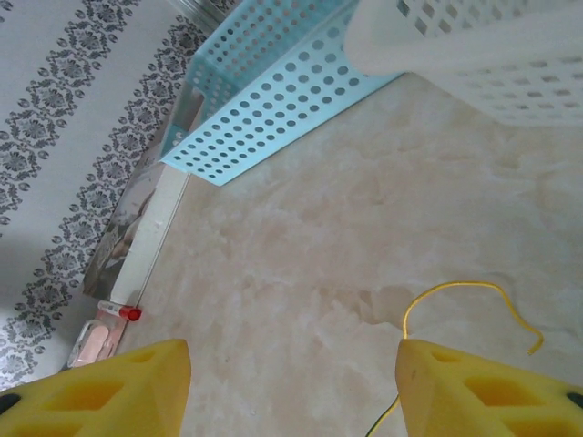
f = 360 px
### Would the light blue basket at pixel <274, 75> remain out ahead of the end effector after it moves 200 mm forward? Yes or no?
Yes.

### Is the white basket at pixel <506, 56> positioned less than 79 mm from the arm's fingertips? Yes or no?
No.

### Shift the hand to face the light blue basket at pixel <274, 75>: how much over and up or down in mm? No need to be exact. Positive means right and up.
[-14, 53]

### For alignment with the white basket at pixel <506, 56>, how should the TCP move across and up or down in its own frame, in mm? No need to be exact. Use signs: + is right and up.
[66, 71]

